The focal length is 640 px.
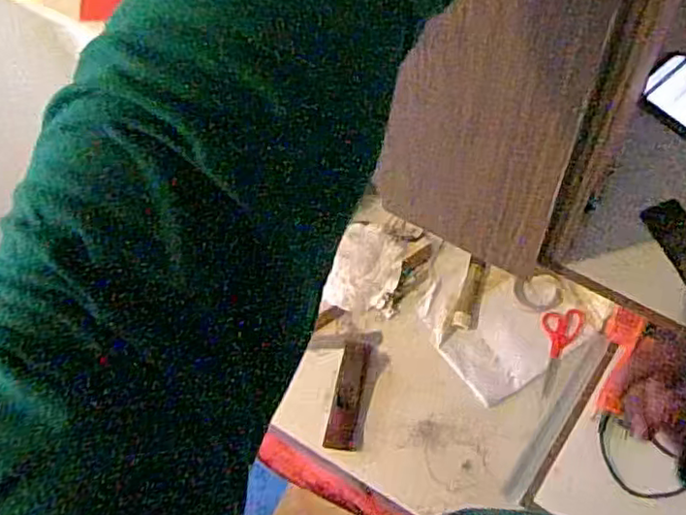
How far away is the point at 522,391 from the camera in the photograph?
110.5 centimetres

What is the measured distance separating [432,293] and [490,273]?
116 mm

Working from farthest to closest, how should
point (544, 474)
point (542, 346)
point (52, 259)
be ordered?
point (542, 346), point (544, 474), point (52, 259)

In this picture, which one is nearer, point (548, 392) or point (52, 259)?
point (52, 259)

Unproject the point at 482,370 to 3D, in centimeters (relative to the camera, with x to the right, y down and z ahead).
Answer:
(25.3, 20.4, 113.8)

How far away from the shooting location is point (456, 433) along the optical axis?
3.633 ft

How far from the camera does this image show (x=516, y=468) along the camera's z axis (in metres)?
1.037

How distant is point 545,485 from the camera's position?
3.278 ft

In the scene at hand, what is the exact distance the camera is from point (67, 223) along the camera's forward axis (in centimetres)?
23.1

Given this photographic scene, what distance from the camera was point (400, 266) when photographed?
4.008ft

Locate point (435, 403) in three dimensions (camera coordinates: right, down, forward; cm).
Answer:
(16.8, 26.4, 113.9)

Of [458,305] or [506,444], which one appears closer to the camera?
[506,444]

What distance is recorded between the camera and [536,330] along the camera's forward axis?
45.00 inches

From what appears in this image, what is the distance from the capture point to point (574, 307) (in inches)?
45.17

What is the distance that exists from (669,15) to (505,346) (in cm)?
67.2

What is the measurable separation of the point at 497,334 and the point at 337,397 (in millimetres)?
313

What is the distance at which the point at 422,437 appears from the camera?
3.662 feet

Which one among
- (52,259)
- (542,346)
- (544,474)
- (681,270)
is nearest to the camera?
(52,259)

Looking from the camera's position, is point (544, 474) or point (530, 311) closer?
point (544, 474)

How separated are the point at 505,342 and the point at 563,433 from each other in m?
0.190

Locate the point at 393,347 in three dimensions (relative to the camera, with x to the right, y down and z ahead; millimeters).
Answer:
(96, 168, 1183)

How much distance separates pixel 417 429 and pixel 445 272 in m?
0.296

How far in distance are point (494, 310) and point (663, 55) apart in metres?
0.624
